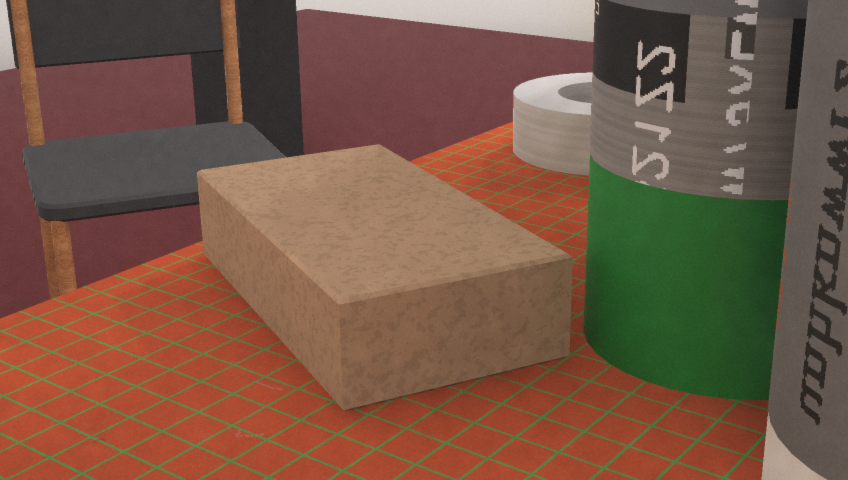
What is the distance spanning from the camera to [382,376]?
221 millimetres

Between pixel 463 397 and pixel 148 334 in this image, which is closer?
pixel 463 397

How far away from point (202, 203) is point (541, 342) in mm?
100

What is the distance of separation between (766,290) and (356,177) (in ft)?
0.349

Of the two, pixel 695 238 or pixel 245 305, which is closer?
pixel 695 238

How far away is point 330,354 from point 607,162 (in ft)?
0.212

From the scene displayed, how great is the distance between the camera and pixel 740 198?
0.686ft

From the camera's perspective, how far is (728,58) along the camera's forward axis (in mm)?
202

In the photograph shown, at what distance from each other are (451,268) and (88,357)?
0.080m

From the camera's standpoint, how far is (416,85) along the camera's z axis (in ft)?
15.361

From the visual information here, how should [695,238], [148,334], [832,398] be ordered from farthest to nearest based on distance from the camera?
1. [148,334]
2. [695,238]
3. [832,398]

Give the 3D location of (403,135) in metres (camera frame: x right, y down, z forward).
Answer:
(-0.070, -0.354, 3.972)

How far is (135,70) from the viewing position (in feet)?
16.494

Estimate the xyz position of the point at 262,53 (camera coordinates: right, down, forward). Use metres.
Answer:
(-0.460, -0.532, 3.339)

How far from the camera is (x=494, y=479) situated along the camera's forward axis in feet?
0.648

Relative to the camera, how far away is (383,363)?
0.722 feet

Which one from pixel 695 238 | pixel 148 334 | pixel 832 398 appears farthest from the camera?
pixel 148 334

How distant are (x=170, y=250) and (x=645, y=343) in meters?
2.823

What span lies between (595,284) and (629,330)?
14 millimetres

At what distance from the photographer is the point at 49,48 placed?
215.8 cm

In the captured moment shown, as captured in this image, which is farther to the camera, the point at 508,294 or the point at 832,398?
the point at 508,294

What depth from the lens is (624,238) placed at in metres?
0.226

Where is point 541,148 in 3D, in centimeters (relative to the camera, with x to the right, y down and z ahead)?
(3.7, -2.8, 36.5)
